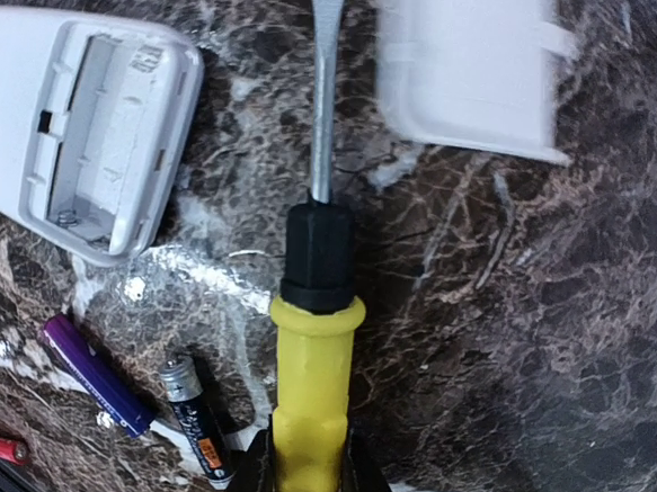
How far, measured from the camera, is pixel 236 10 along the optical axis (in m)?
0.07

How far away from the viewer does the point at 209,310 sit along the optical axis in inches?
3.57

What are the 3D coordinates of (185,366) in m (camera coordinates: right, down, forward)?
(-0.037, 0.031, 0.092)

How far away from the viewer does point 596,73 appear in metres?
0.07

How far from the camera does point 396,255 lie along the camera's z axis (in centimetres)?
8.3

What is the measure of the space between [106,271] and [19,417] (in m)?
0.10

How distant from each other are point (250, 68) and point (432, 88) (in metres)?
0.04

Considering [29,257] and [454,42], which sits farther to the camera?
[29,257]

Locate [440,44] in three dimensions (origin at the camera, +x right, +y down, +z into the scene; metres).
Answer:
(0.024, -0.042, 0.072)

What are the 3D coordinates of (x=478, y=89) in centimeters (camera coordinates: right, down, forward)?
(3.2, -3.3, 7.3)

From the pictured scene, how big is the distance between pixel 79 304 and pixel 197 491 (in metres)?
0.07

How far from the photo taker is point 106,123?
0.245 ft

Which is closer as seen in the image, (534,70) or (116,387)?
(534,70)

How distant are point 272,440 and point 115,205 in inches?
2.60

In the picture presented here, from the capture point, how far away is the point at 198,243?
0.09 metres

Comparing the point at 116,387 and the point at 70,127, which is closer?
the point at 70,127

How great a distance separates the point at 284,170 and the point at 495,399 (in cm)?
7.6

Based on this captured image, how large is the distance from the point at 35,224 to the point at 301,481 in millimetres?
84

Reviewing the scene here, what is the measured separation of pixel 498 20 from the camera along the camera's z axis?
0.07 metres

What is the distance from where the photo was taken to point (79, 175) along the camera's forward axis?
0.08m

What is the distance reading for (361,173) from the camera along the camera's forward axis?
0.262ft
